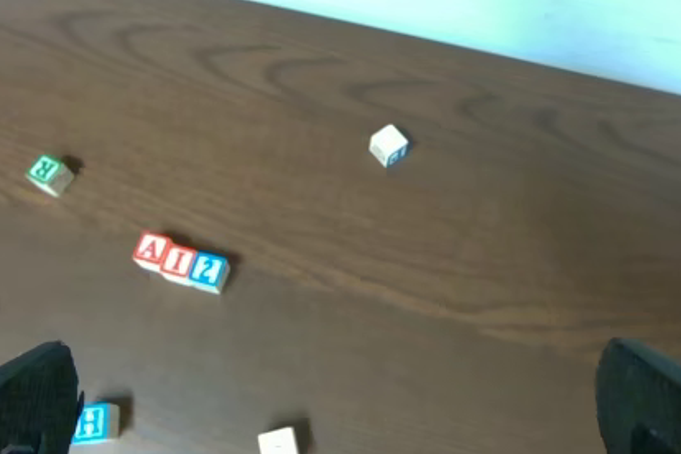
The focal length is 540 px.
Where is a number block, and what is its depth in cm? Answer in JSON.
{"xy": [50, 176], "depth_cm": 56.3}
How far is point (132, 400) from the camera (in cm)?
49.7
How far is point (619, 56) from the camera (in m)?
0.656
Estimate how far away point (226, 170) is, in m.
0.602
